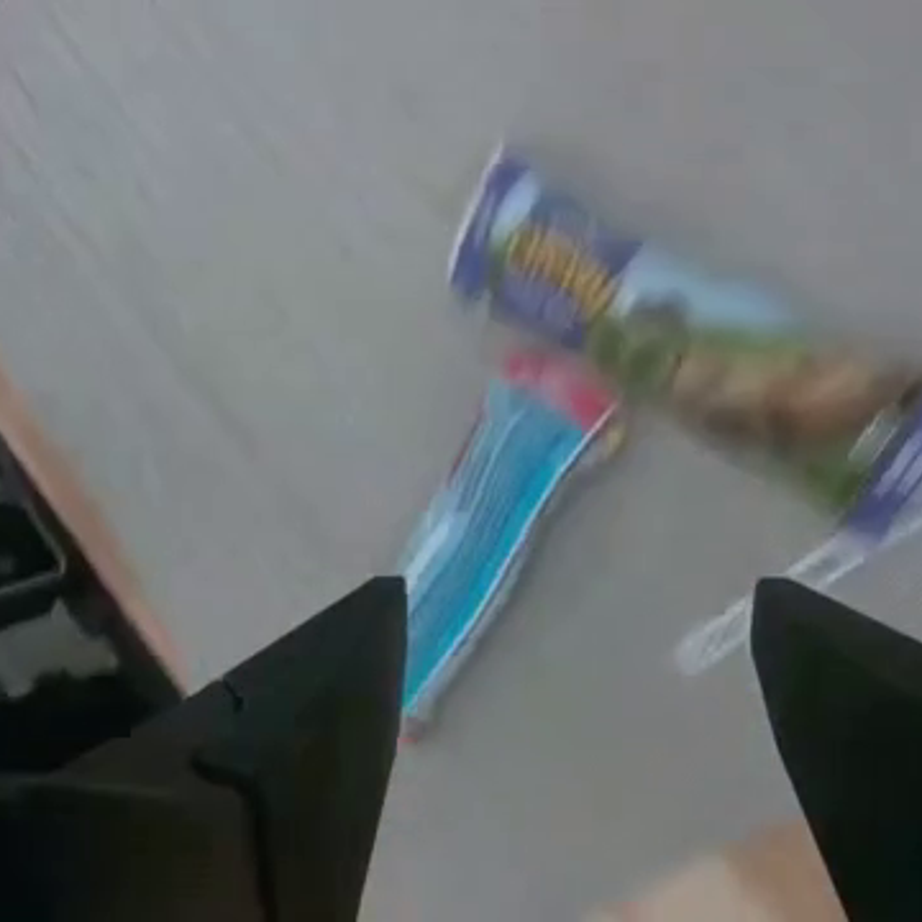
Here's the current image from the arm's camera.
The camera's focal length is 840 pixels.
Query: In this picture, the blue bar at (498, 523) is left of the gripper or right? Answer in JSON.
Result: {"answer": "left"}
